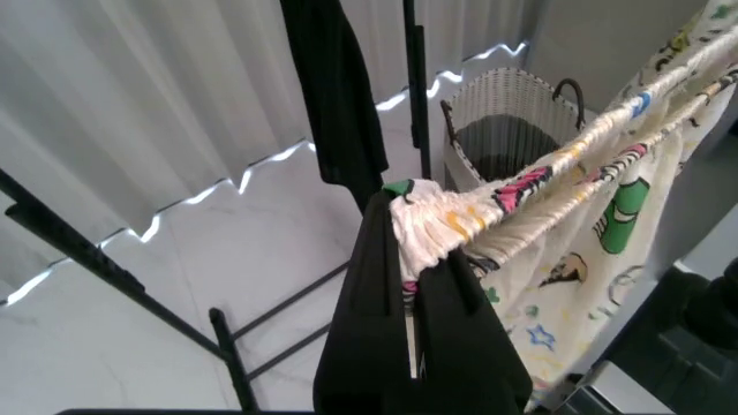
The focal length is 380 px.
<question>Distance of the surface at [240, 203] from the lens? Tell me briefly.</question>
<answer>The surface at [240, 203] is at a depth of 151.4 cm.</answer>
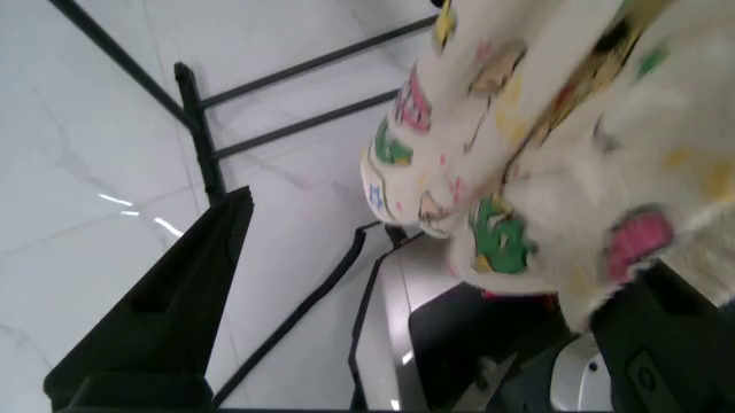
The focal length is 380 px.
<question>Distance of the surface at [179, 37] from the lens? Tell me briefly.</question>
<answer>The surface at [179, 37] is at a depth of 97.5 cm.</answer>
